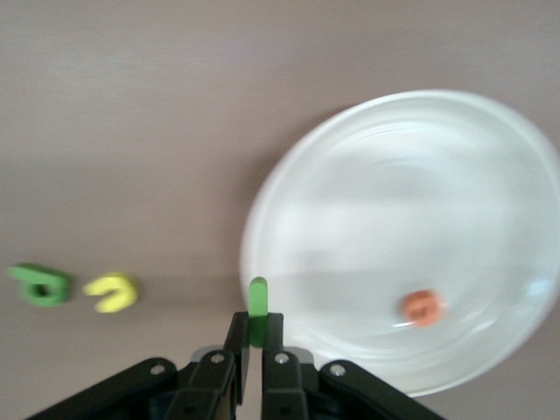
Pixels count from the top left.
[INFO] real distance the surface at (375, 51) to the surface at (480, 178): 10.2 cm
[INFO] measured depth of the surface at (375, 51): 19.7 cm
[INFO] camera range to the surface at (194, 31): 19.0 cm
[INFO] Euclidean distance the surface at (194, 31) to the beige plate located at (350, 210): 13.9 cm
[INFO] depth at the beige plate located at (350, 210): 21.5 cm
